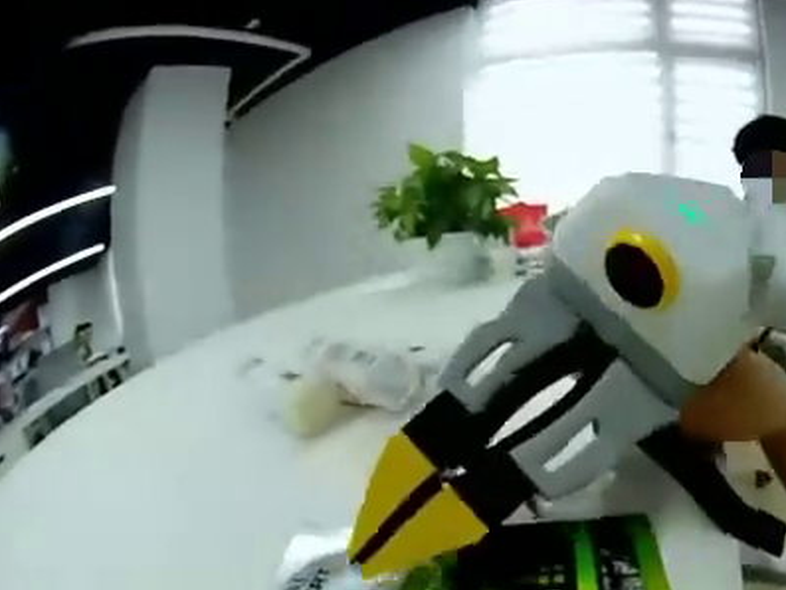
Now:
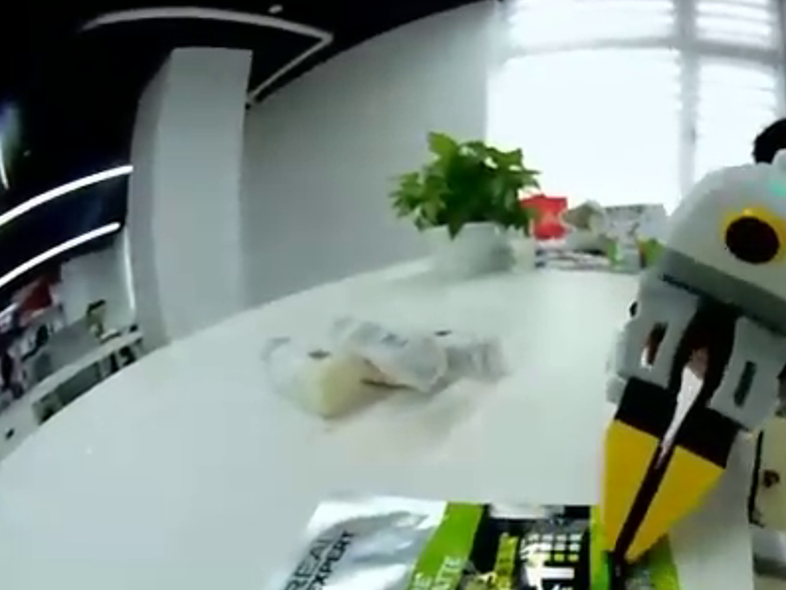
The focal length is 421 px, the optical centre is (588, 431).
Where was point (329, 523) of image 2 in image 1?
[304, 560]
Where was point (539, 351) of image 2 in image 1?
hidden
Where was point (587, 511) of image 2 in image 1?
[570, 528]
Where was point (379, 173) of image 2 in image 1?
[358, 185]
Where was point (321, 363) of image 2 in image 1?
[293, 385]
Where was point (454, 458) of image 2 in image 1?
hidden
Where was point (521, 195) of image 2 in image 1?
[499, 203]
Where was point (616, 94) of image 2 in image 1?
[594, 98]
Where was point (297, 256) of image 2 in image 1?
[280, 271]
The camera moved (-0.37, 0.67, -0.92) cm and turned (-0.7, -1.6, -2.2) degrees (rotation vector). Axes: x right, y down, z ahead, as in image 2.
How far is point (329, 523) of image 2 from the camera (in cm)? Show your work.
Match in image 1: (304, 560)
Lens distortion: too large to triangulate
Depth by eye: about 16.4 cm
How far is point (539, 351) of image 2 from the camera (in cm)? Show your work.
Match in image 1: hidden, so can't triangulate
Depth by eye: about 38.5 cm
